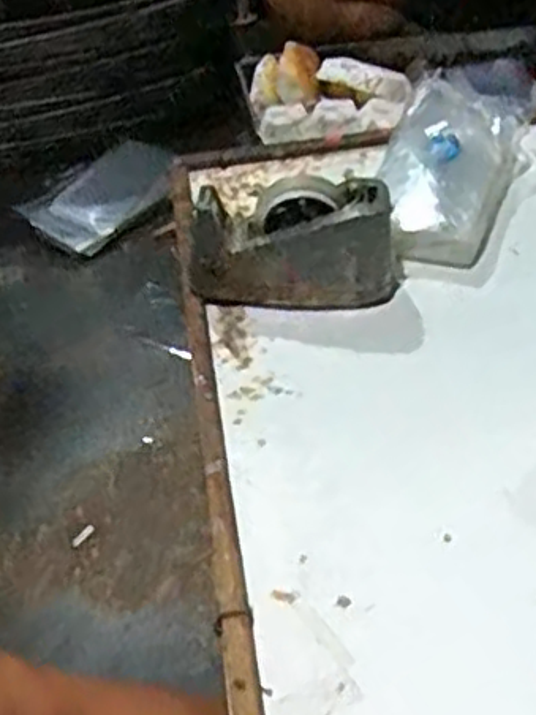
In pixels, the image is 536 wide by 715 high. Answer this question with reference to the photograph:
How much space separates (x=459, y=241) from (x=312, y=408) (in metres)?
0.251

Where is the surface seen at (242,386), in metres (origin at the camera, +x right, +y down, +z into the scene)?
(-0.024, 0.028, 0.858)

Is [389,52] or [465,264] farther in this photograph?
[389,52]

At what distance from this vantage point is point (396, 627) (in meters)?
0.683

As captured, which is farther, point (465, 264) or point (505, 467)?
point (465, 264)

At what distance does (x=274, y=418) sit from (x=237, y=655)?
24.6 centimetres

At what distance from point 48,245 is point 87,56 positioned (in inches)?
13.03

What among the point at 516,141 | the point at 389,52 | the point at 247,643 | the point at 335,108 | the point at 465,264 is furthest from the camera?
the point at 389,52

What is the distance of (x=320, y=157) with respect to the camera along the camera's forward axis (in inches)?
44.05

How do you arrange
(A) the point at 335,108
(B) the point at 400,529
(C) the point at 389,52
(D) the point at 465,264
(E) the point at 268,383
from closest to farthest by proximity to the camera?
(B) the point at 400,529
(E) the point at 268,383
(D) the point at 465,264
(A) the point at 335,108
(C) the point at 389,52

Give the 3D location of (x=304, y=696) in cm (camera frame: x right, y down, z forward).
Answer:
(2.6, 24.7, 64.6)

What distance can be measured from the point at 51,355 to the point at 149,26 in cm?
60.1

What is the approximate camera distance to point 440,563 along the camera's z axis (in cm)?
71.8

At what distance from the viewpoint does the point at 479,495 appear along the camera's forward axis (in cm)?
76.1

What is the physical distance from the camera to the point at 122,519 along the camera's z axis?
3.638 feet

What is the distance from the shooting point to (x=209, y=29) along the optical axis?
1.613 m

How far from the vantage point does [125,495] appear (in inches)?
45.09

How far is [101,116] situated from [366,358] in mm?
925

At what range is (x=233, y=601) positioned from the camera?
0.693 metres

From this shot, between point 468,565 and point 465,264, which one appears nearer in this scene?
point 468,565

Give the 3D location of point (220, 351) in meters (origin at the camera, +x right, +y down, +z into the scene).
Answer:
(-0.047, -0.005, 0.890)

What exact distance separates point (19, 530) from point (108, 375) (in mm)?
298

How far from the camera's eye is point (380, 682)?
654 mm
